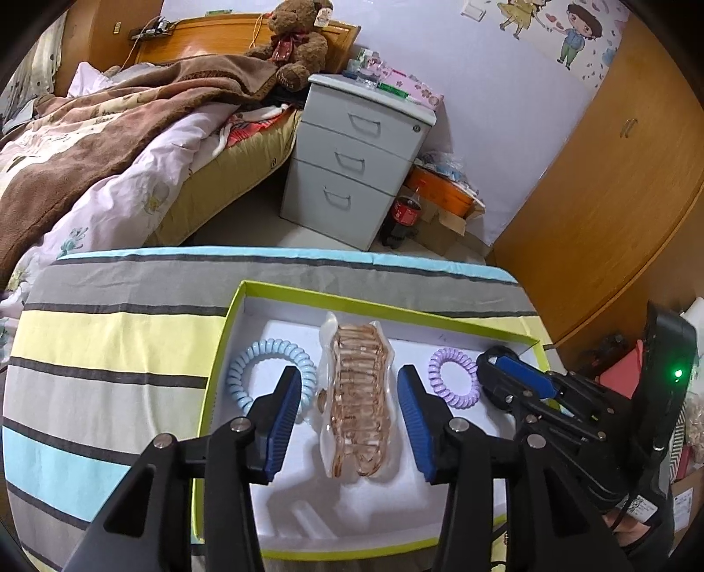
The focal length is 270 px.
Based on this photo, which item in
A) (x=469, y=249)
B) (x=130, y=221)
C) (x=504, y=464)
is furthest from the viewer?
(x=469, y=249)

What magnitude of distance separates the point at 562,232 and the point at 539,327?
0.73 meters

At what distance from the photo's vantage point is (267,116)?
2.198ft

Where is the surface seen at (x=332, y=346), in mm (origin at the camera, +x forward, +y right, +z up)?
(135, -8, -22)

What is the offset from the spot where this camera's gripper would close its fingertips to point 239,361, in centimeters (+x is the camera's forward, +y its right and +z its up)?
(2.3, -6.6, -0.1)

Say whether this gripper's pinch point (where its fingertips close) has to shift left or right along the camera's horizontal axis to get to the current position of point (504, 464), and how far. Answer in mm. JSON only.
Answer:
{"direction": "right", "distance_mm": 47}

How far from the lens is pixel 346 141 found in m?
0.75

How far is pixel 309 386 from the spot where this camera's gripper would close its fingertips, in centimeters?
4.2

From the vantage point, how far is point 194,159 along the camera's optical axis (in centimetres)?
46.0

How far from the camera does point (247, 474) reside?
0.202ft

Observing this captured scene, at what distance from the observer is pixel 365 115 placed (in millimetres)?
667

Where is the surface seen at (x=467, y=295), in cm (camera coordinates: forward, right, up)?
(27.7, 13.1, 0.8)

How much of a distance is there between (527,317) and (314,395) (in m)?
0.29

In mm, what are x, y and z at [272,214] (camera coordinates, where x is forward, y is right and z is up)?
(1021, -305, 357)

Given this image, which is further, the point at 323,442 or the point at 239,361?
the point at 239,361

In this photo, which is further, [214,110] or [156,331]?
[214,110]

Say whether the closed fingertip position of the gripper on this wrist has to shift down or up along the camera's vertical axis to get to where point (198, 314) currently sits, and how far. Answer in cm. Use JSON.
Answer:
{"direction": "up", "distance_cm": 2.7}

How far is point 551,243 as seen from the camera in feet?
2.59

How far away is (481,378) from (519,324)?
132 mm

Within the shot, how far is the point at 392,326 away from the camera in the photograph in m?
0.20

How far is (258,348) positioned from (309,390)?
4.1 cm

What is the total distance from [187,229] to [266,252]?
1.448ft

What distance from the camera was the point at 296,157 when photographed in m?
0.82

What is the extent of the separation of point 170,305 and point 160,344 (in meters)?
0.03

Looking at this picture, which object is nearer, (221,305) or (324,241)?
(221,305)

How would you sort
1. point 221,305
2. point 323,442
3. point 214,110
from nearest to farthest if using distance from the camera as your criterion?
point 323,442
point 221,305
point 214,110

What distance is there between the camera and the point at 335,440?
0.357 ft
